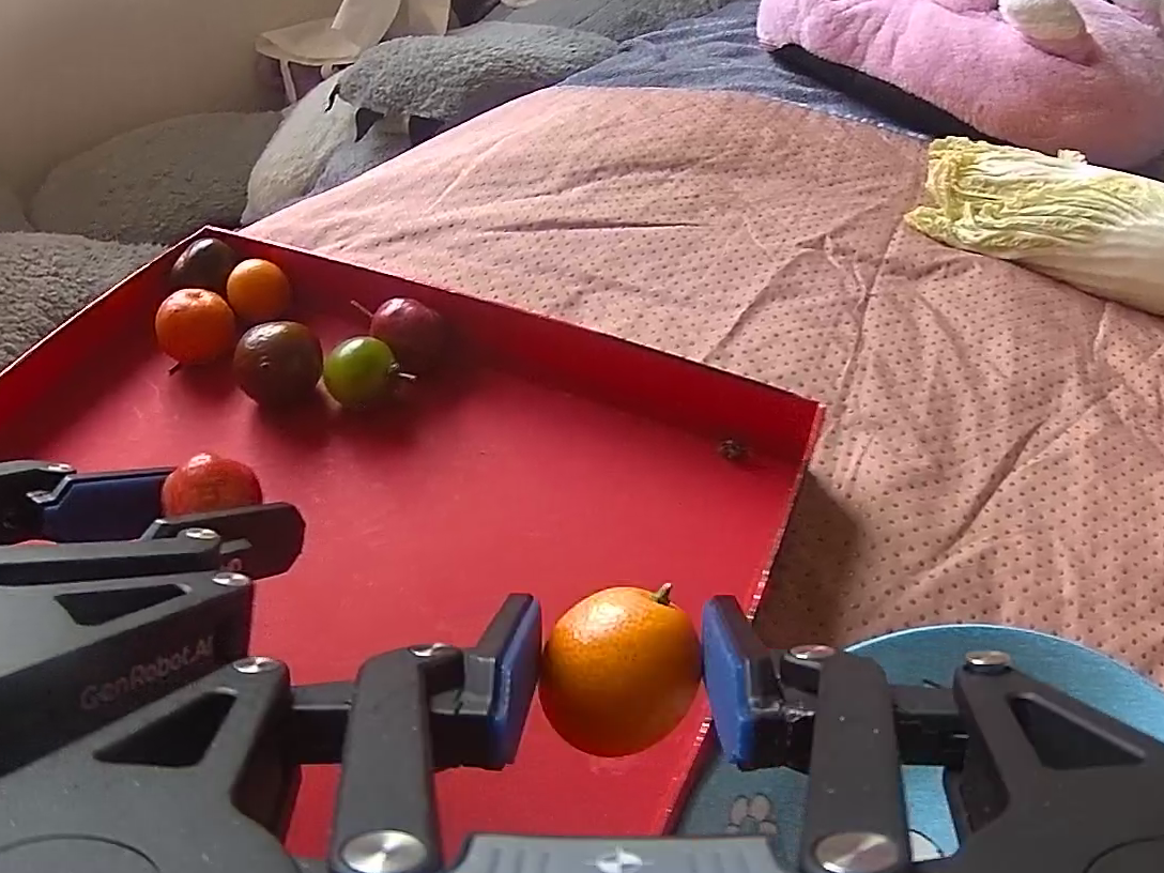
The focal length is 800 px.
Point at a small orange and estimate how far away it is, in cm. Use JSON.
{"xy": [621, 667], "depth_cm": 13.2}
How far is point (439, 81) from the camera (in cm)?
85.3
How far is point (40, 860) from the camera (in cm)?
4.4
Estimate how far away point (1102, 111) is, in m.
0.47
